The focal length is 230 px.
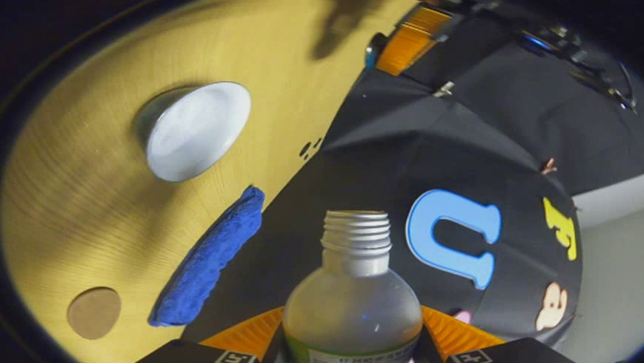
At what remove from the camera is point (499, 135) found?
0.514 m

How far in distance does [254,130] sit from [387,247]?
251mm

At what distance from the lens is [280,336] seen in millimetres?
84

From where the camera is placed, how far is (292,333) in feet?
0.260

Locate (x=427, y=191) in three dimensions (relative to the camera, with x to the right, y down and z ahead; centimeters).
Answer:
(26.1, 1.8, 52.0)

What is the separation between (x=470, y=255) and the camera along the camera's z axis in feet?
1.382

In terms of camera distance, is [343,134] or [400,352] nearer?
[400,352]

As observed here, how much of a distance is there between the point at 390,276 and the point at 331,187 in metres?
0.476

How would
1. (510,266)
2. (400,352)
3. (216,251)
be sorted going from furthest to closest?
(510,266) → (216,251) → (400,352)

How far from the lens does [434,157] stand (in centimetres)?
56.7

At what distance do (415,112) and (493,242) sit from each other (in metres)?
0.469

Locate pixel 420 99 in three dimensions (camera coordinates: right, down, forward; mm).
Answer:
(280, -306, 589)

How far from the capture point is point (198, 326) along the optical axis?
33.2 cm

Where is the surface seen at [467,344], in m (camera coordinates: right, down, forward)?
(0.064, 0.078, 0.055)

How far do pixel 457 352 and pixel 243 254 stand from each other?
478 mm

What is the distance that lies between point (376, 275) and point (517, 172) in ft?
2.326

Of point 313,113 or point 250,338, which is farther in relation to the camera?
point 313,113

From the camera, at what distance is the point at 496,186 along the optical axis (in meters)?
0.506

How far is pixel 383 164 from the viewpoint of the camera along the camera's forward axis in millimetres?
588

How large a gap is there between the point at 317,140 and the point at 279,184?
17.9 cm

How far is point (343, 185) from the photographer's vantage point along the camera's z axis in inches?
22.29

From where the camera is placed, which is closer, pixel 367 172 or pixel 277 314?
pixel 277 314

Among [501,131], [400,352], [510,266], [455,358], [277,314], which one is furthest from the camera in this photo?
[501,131]
